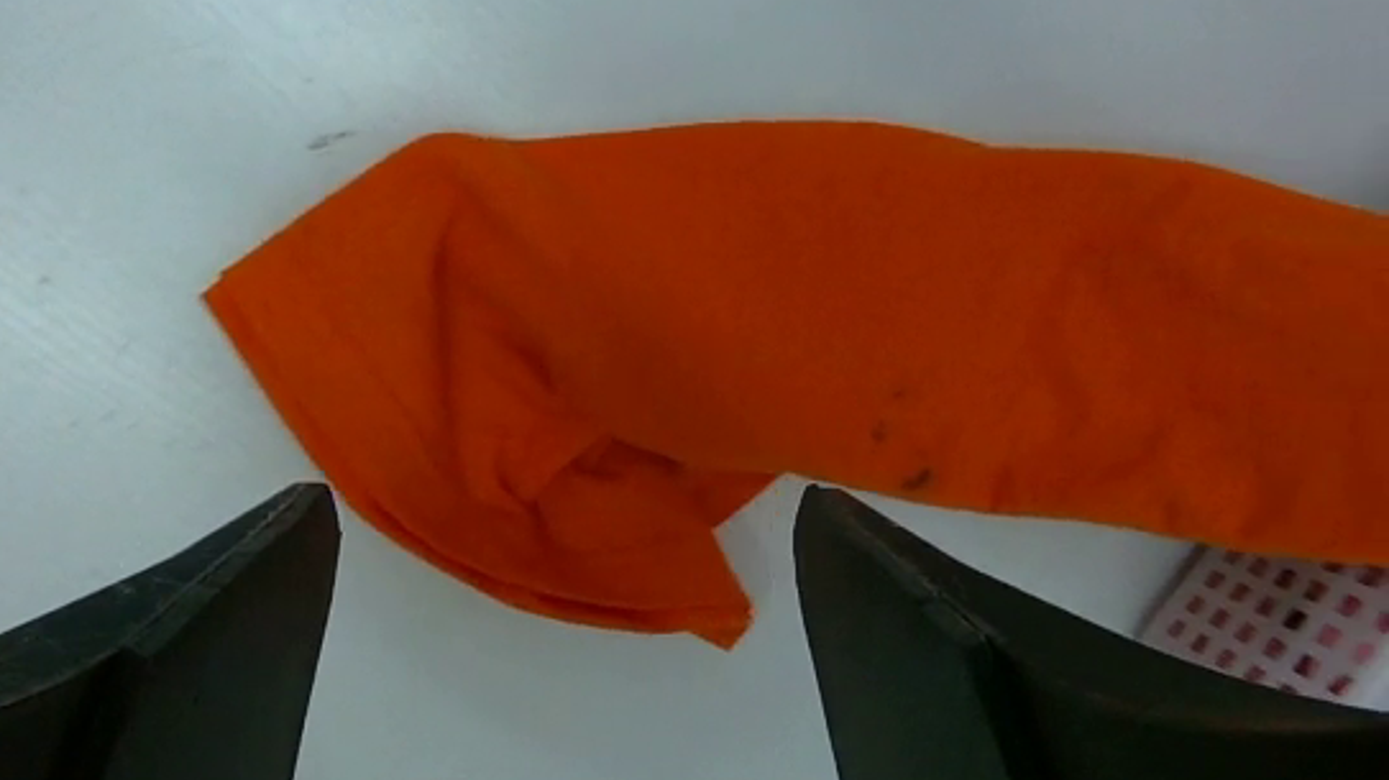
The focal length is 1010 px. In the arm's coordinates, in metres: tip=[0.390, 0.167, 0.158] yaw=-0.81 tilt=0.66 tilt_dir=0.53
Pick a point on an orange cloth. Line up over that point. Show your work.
Orange cloth: pixel (551, 354)
Spot straight below the gripper: (481, 335)
Gap right in the picture ~ 0.019 m
Gap up in the picture ~ -0.005 m
Picture right, in the arm's axes = (cos(yaw), sin(yaw)) = (cos(-0.81), sin(-0.81)) = (0.689, -0.724)
Picture up, in the arm's axes = (-sin(yaw), cos(yaw)) = (0.724, 0.689)
Move = gap right * picture right + gap up * picture up = 0.019 * (0.689, -0.724) + (-0.005) * (0.724, 0.689) = (0.009, -0.017) m
Target = tip + move = (0.390, 0.167) + (0.009, -0.017) = (0.399, 0.150) m
Length of the move = sqrt(0.009**2 + (-0.017)**2) = 0.019 m
Lined up before moving (within 0.02 m)? 0.019 < 0.02, so yes
